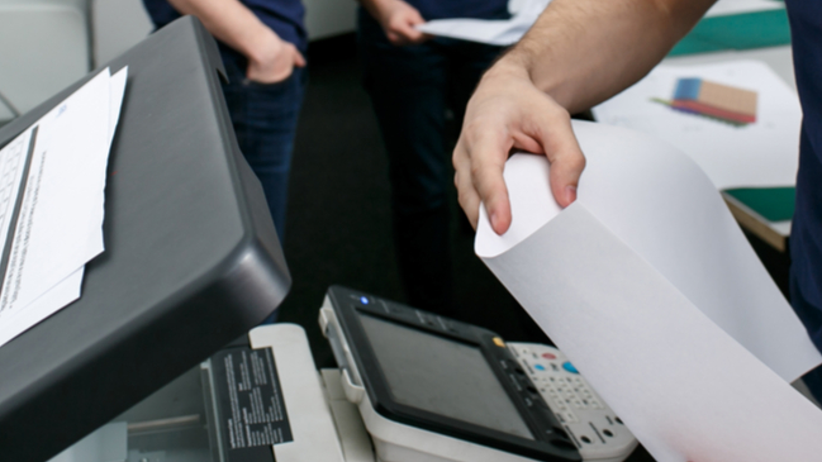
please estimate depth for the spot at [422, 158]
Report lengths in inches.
89.5
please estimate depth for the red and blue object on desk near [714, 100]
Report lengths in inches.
81.7
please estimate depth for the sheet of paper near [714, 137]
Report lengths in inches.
76.7
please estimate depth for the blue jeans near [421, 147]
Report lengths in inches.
89.1
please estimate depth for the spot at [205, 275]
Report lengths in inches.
27.8
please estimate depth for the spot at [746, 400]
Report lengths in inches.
36.1
